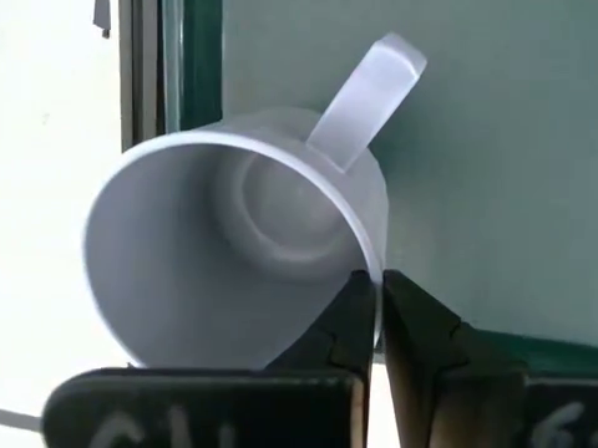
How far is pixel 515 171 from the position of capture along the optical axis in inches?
7.12

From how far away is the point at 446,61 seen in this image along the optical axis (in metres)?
0.175

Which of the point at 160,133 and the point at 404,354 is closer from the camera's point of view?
the point at 404,354

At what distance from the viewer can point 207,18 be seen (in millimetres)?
182

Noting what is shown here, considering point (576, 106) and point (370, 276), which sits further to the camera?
point (576, 106)

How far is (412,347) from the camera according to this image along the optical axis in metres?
0.067

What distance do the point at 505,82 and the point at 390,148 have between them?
0.058 m

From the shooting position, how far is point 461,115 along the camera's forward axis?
0.588 feet

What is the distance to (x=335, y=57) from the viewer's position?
18.3cm

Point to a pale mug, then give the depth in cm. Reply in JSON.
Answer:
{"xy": [237, 237], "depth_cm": 16.9}

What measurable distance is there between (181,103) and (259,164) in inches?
1.99

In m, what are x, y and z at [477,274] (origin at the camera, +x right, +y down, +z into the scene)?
(0.090, 0.025, 0.195)

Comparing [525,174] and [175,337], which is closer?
[175,337]

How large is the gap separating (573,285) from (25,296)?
0.996 feet

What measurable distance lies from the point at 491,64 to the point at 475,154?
0.132ft

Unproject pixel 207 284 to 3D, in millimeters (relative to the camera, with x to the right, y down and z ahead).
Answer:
(-33, 22, 152)

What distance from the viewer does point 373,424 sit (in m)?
0.225

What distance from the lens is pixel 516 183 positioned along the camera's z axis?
0.182m
